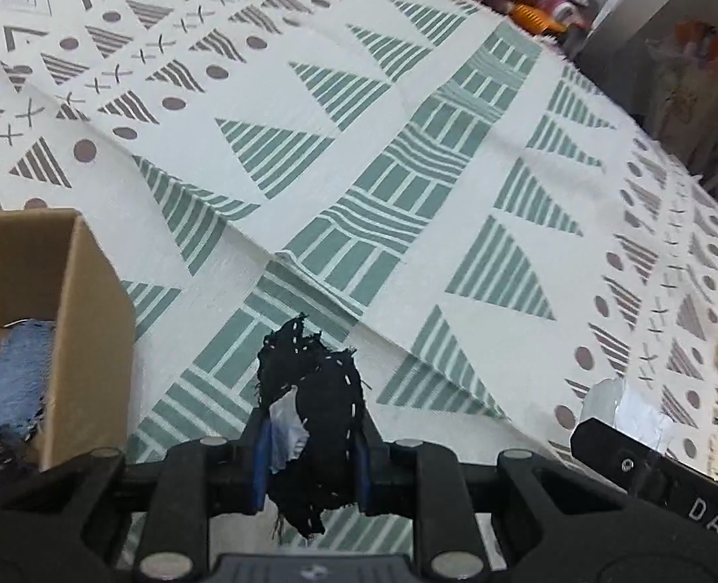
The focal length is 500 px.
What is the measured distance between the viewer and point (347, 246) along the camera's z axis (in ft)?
0.90

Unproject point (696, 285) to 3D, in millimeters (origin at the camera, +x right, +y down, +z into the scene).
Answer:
(309, -7, 377)

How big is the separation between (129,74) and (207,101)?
71mm

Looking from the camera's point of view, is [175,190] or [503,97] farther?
[503,97]

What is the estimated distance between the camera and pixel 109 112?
0.29 m

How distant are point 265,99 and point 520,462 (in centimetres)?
30.5

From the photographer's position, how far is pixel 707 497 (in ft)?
0.34

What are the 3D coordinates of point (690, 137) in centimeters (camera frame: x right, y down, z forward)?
(57.1, -26.1, 68.1)

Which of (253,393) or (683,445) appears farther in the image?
(683,445)

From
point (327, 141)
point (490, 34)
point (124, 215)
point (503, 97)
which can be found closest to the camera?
point (124, 215)

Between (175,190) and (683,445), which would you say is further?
(683,445)

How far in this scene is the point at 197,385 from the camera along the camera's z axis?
0.742ft

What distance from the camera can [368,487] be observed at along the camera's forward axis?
0.319 ft

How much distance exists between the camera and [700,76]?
2.010 ft

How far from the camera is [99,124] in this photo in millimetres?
281

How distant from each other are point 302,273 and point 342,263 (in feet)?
0.09

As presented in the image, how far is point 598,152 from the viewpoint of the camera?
397mm

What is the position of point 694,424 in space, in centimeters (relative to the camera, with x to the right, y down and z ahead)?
(26.0, 9.9, 30.8)

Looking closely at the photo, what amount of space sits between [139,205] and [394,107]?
0.20 meters

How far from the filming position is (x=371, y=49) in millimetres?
382

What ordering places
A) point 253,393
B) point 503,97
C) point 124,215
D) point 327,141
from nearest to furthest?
1. point 253,393
2. point 124,215
3. point 327,141
4. point 503,97

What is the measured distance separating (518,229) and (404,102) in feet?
0.43

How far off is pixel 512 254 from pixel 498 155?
3.78 inches
